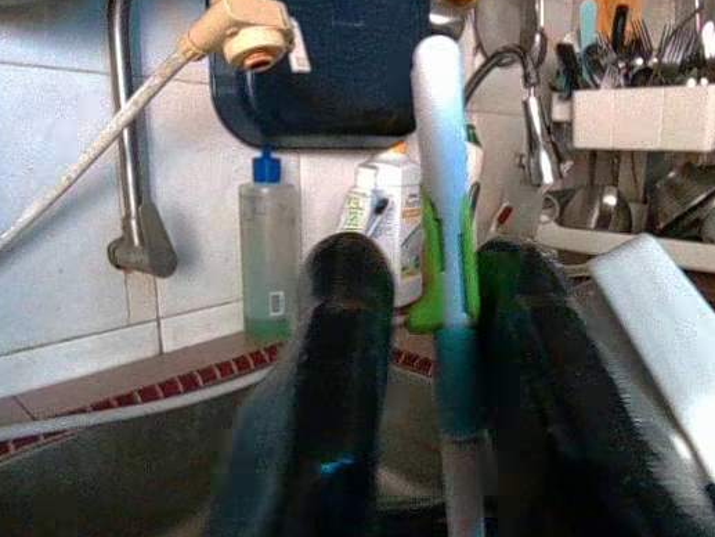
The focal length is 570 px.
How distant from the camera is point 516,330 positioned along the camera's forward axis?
2.92 inches

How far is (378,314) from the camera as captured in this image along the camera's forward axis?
0.263 ft

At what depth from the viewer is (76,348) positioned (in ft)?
1.693

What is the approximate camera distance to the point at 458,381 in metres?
0.093

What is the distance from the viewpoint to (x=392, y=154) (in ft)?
2.356

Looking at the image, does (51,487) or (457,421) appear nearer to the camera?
(457,421)

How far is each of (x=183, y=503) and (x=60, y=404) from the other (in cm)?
13.8

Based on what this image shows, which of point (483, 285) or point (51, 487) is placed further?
point (51, 487)

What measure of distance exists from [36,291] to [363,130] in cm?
36.6

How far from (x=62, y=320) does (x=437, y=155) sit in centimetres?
49.7

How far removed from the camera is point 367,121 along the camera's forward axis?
0.645 meters

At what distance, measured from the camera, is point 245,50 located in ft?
1.251

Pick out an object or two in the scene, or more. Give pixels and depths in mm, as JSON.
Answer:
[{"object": "stick", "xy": [439, 197], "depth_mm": 91}]

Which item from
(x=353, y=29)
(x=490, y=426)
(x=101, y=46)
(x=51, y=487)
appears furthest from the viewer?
(x=353, y=29)

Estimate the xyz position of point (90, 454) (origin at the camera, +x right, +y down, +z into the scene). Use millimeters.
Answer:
(-204, 143, 448)

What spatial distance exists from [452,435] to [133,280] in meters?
0.504

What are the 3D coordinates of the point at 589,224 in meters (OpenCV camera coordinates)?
(0.384, -0.072, 0.904)

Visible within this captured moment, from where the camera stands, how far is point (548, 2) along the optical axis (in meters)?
0.988
